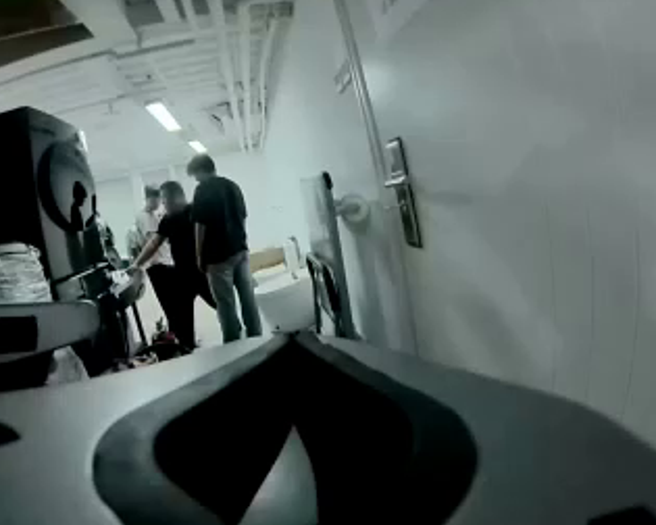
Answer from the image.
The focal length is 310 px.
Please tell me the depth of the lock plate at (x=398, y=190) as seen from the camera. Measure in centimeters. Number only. 93.7
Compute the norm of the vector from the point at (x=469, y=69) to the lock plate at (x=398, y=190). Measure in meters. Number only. 0.454
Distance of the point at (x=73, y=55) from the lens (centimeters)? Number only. 144.9
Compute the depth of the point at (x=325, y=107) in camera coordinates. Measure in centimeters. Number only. 147.6
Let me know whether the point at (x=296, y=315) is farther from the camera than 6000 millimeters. No
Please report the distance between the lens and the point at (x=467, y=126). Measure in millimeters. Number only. 582
